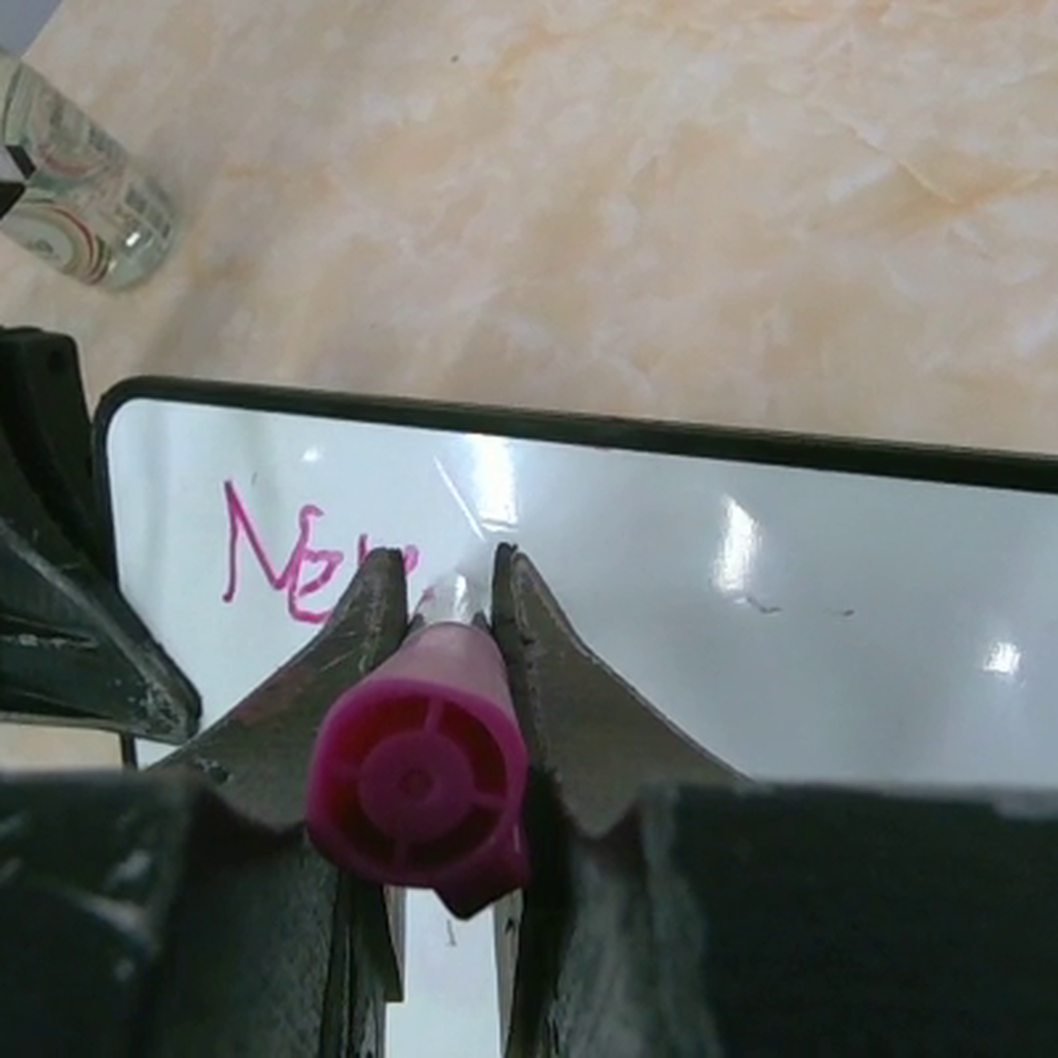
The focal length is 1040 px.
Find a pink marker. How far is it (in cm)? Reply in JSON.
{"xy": [416, 781], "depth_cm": 7.2}
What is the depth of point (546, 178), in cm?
42.6
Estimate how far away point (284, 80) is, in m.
0.528
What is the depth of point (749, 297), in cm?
36.3
